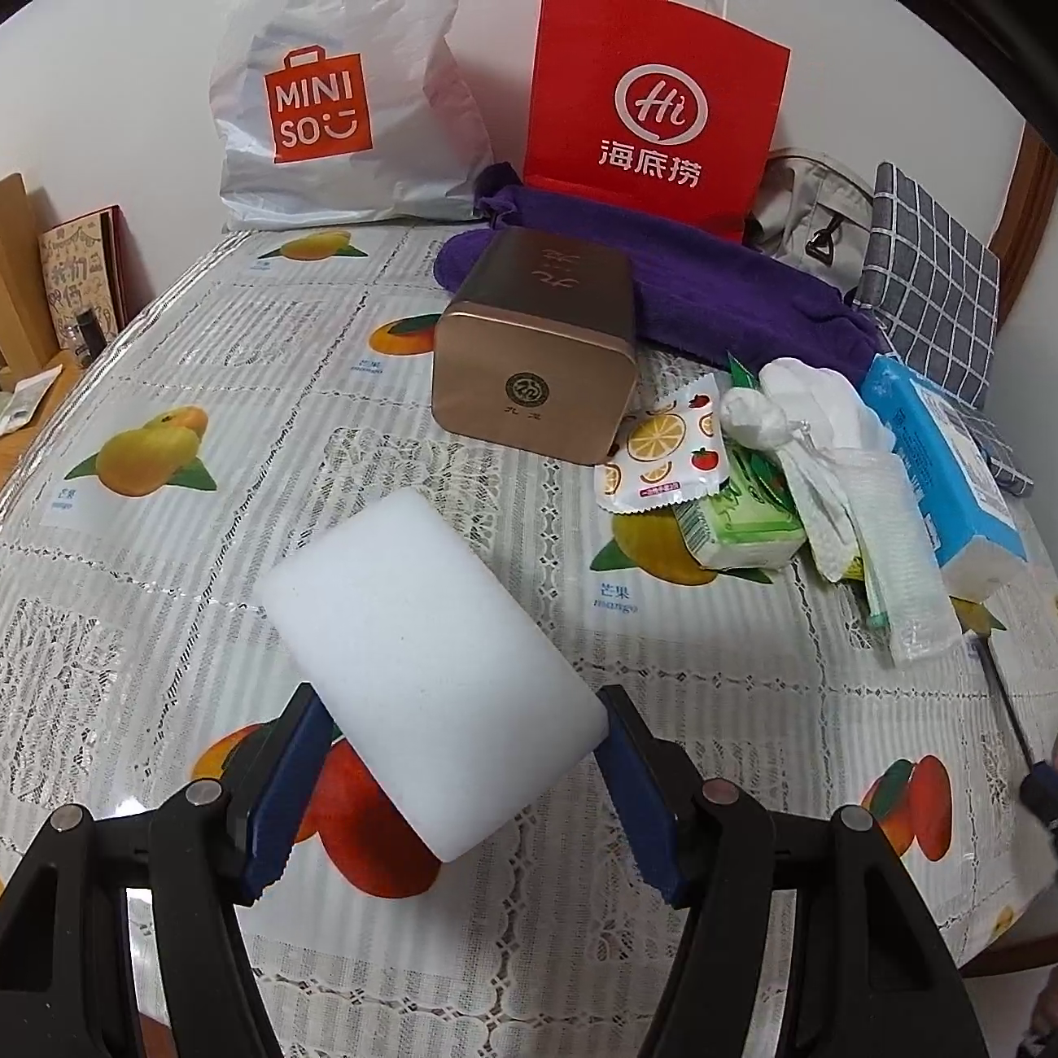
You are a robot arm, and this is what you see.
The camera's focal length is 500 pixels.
Can you tell me which is farther away, the white Miniso bag @ (x=398, y=152) or the white foam sponge block @ (x=461, y=710)?
Answer: The white Miniso bag
Before I do anything, I need to know how wide the white foam sponge block @ (x=461, y=710) is.
Answer: 47 millimeters
How far does the white foam sponge block @ (x=461, y=710) sit from the white Miniso bag @ (x=398, y=152)?
Answer: 409 millimeters
